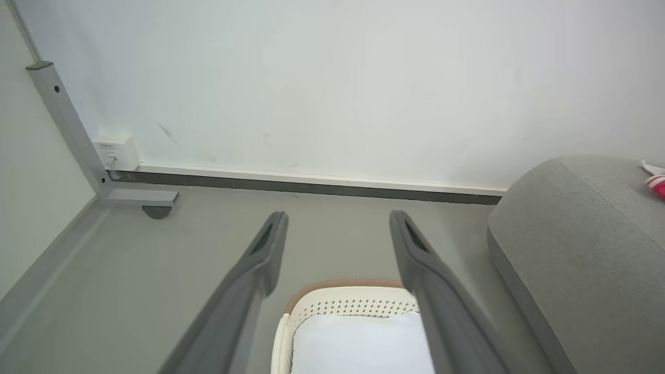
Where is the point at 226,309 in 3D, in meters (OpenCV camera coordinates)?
(-0.027, 0.028, 0.064)

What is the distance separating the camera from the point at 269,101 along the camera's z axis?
0.647 m

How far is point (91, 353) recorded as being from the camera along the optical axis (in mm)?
430

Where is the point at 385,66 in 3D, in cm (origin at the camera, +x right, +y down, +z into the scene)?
(12.4, -31.8, 60.5)

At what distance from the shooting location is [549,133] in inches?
28.93

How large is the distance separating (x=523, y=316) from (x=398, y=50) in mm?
689

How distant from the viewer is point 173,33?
0.538 meters

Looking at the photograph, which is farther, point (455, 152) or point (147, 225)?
point (455, 152)

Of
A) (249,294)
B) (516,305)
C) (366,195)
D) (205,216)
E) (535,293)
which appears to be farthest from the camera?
(366,195)

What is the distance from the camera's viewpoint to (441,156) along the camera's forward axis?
0.774 m

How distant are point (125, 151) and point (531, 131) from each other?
1156mm

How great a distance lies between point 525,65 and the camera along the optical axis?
0.612 metres

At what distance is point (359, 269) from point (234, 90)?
549mm

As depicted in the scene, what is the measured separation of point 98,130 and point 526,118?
1.196m

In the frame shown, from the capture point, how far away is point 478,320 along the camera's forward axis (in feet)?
0.197

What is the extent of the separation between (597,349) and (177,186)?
1.034m

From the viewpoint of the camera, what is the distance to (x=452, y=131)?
0.720 m

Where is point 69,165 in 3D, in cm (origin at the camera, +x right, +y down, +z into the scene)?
(-57.8, -7.2, 52.3)

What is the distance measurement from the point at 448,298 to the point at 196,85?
0.728 metres

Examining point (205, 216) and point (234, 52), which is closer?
point (234, 52)

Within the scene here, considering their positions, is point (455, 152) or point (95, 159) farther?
point (455, 152)

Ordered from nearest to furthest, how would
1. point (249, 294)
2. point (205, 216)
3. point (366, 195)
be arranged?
point (249, 294) → point (205, 216) → point (366, 195)

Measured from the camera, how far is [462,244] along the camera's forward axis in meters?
0.743
